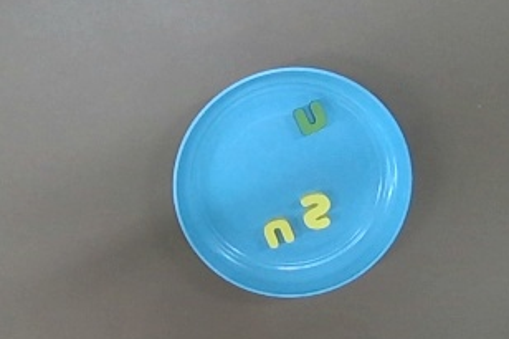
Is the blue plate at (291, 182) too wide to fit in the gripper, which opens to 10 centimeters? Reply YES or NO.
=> YES
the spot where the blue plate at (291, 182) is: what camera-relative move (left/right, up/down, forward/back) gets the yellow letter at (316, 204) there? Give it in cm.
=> 2 left, 2 up and 0 forward
